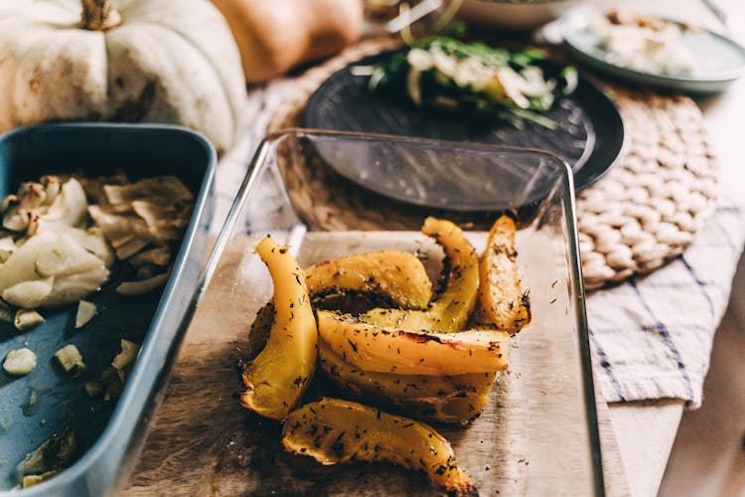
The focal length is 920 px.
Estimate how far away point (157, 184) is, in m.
0.680
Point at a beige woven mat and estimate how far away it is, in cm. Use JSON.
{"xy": [605, 210], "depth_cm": 72.7}
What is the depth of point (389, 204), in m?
0.690
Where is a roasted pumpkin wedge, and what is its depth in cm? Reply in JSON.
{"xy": [412, 348], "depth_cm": 51.8}
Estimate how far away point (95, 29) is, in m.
0.708
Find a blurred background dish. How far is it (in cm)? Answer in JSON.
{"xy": [398, 117], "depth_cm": 81.8}
